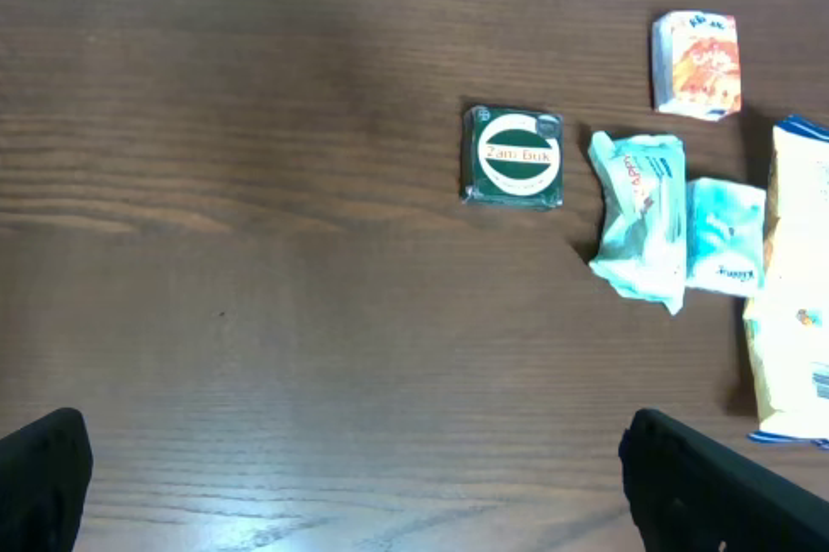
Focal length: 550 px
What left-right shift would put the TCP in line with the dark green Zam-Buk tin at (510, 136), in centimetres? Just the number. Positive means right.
10.6
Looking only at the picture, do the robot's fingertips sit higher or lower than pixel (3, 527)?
higher
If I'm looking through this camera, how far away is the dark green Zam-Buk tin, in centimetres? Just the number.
36.4
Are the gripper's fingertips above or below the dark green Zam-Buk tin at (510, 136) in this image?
below
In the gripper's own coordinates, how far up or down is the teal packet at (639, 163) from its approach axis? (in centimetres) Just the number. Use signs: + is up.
-3.9
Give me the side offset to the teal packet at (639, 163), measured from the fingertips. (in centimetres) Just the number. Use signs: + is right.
19.4
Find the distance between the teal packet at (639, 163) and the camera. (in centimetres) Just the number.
36.9
